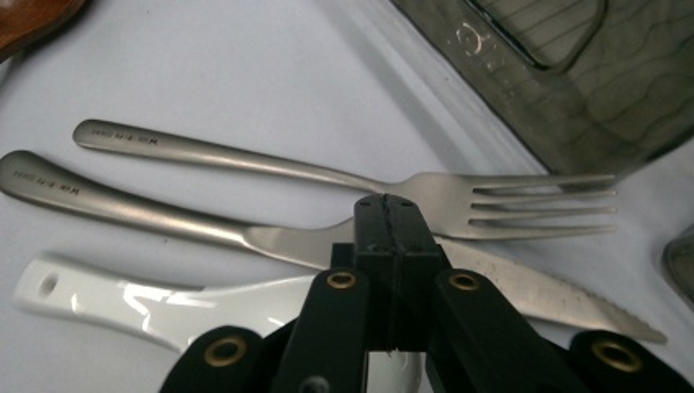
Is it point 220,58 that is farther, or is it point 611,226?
point 220,58

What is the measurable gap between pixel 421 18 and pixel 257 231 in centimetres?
10.9

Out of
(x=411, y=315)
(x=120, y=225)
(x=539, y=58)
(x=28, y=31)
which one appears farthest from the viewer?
(x=28, y=31)

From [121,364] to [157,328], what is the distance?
0.016 metres

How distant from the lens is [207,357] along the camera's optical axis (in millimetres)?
52

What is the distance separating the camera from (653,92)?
82 millimetres

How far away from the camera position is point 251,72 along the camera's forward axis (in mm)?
152

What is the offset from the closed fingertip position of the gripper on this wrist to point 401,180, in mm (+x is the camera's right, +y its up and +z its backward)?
(11, 12, -16)

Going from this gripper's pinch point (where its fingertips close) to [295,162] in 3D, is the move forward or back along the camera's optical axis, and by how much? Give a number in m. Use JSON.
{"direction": "forward", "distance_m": 0.018}

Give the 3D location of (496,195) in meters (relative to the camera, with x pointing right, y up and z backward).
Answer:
(0.051, 0.000, -0.120)

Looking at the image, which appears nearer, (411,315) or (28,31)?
(411,315)

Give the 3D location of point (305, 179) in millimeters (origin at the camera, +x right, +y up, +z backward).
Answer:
(-15, 6, -130)

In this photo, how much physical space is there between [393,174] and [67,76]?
0.152 meters

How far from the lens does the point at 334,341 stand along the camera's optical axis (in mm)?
53

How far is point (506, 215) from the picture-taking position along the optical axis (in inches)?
4.64

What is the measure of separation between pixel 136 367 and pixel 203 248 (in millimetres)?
41

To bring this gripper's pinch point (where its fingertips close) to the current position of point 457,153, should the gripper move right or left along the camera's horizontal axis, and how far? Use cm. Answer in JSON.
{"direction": "right", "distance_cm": 3.2}

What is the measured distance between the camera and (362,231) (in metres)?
0.082

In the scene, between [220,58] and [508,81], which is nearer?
[508,81]

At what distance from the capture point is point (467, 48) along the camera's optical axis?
0.433ft

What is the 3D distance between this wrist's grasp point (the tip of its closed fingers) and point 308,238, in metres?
0.024

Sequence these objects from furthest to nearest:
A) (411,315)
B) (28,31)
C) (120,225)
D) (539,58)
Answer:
(28,31) > (120,225) > (539,58) > (411,315)

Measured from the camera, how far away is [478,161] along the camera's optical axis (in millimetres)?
130

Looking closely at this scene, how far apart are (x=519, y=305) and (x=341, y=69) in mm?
111

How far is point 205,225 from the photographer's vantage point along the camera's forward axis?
12.2 centimetres

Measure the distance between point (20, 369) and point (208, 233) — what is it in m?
0.071

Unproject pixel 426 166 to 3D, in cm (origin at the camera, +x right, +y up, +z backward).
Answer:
(2.9, 1.1, -13.1)
